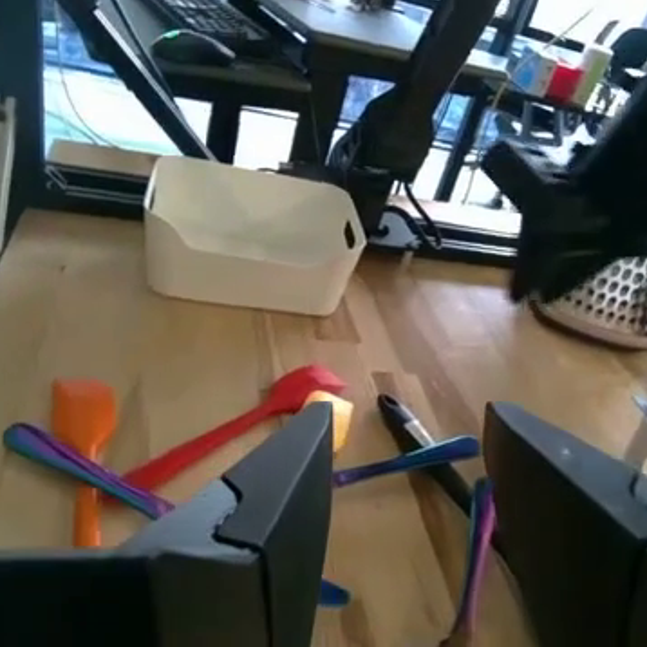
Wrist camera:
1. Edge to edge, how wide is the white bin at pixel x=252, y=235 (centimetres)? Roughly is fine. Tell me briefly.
Approximately 19 cm.
